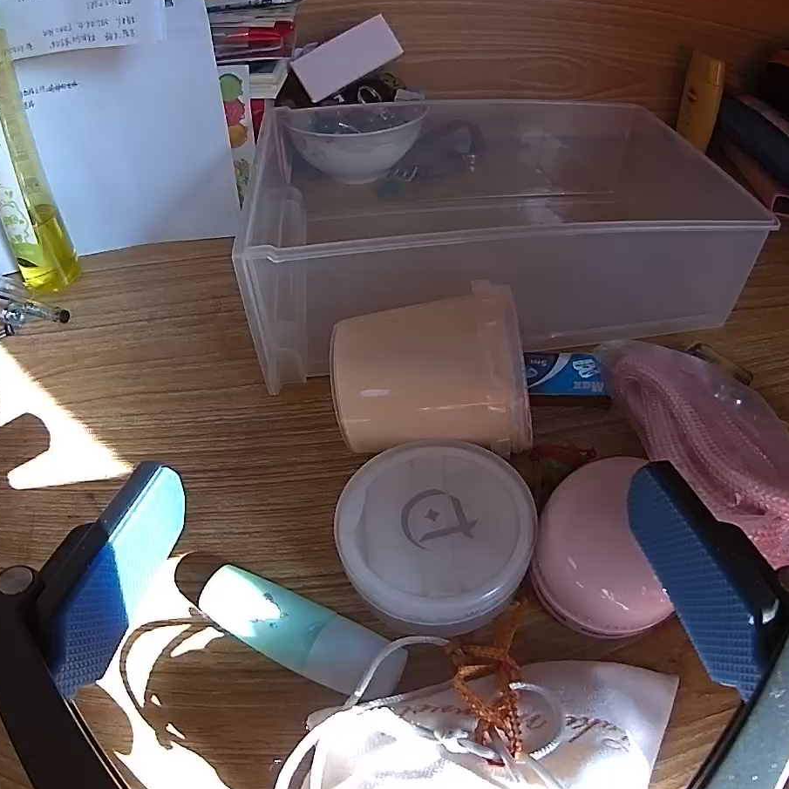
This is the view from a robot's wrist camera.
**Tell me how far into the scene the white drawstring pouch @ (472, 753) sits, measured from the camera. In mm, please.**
~95 mm

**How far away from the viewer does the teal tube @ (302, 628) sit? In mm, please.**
~147 mm

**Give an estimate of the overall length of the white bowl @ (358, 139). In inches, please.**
~3.2 in

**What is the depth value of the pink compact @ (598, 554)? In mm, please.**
~145 mm

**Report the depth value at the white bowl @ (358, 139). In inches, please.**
~13.2 in

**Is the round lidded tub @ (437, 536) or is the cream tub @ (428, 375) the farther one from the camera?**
The cream tub

